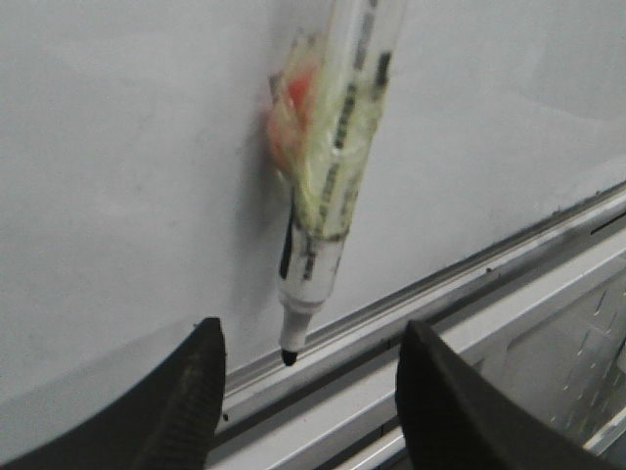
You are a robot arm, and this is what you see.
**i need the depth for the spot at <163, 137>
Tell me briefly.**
Looks like 4.3 inches.

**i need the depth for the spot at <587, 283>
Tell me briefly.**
Looks like 11.4 inches.

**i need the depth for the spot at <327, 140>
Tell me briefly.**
Looks like 4.1 inches.

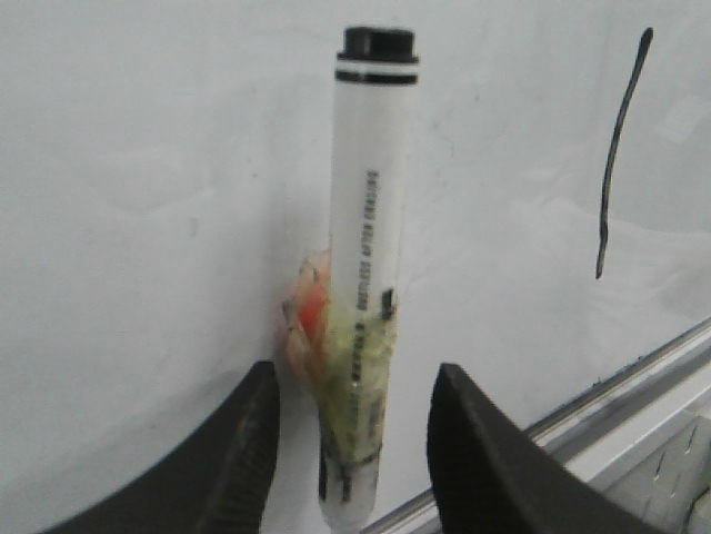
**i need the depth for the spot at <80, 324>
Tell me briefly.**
Looks like 4.1 inches.

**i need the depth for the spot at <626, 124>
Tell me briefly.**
Looks like 7.4 inches.

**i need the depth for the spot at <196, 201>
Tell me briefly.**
Looks like 4.3 inches.

